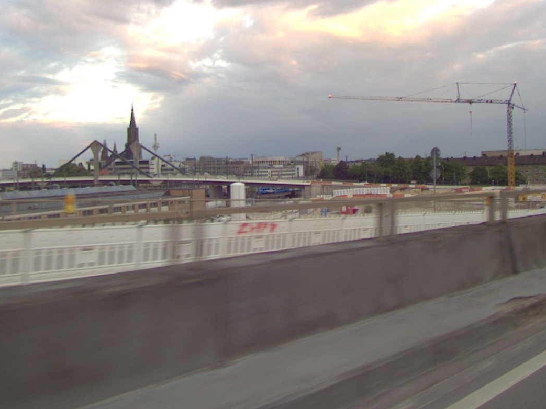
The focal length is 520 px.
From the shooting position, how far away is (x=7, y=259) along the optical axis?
8481 millimetres

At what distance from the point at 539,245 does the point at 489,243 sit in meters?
1.36

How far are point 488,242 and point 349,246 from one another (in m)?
9.00

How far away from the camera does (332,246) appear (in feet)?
47.8

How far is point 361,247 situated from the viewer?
15624mm

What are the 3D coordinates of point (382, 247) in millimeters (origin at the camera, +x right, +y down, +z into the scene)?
(3361, 1246, 16351)

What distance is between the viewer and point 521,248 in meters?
6.75

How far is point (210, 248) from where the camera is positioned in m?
11.5

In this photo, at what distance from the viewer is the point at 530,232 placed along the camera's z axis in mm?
6947

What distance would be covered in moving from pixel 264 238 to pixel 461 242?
725 cm

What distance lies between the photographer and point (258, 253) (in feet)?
41.3

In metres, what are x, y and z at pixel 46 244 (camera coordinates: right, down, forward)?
(-3.93, 0.67, 8.88)

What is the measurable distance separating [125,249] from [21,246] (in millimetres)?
1999

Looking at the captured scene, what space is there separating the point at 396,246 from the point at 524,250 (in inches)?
372

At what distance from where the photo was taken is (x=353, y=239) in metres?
15.2

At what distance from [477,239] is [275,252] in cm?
736

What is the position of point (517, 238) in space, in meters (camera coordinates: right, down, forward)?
(3.06, 0.40, 6.73)

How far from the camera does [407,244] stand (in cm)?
1776
